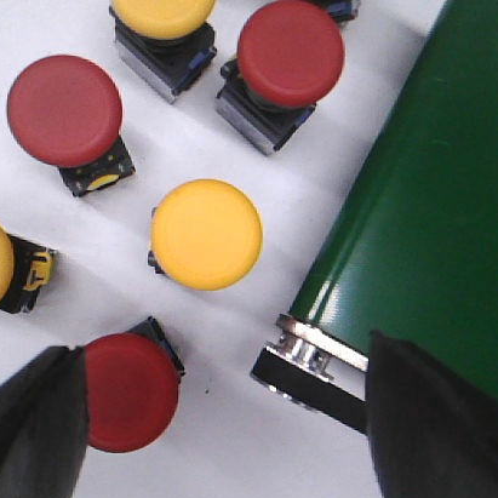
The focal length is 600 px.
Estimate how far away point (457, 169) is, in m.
0.22
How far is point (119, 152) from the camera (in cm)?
24.2
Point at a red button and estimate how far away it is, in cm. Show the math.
Pixel: (63, 108)
Edge pixels: (7, 111), (121, 111)
Size in pixels = 121 − 7 = 114 px
Actual size ≈ 3.8 cm
Distance from the camera = focal length × actual size ÷ size in pixels = 600 × 3.8 ÷ 114 = 20.0 cm
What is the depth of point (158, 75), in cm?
25.7
